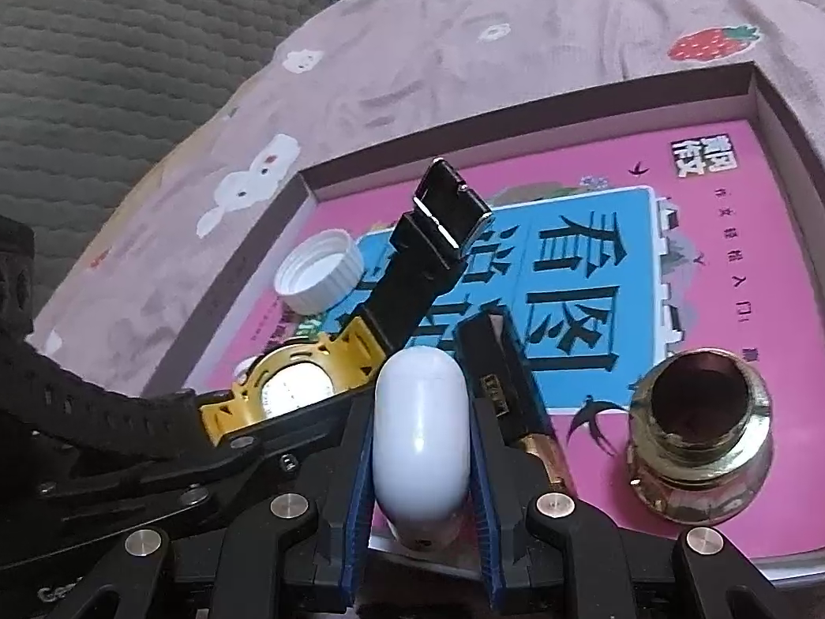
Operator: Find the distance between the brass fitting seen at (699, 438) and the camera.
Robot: 9.1 centimeters
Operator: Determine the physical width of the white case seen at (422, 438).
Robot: 2.1 centimeters
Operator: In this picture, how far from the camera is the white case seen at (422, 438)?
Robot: 9.5 centimeters
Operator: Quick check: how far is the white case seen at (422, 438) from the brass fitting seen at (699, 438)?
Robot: 6.1 centimeters
